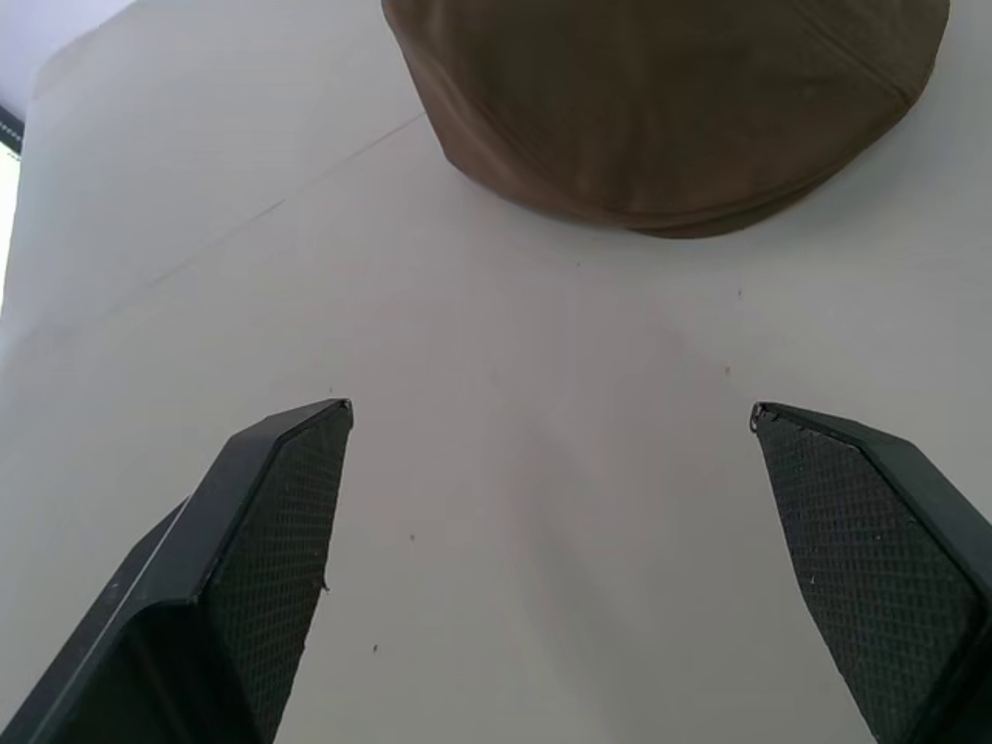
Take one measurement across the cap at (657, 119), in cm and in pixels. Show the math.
Physical size ≈ 18.2 cm
Edge pixels: (428, 119), (901, 119)
Size in pixels = 901 − 428 = 473 px
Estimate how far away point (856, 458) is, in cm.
7.4
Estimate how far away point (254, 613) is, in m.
0.064
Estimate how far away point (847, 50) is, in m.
0.199
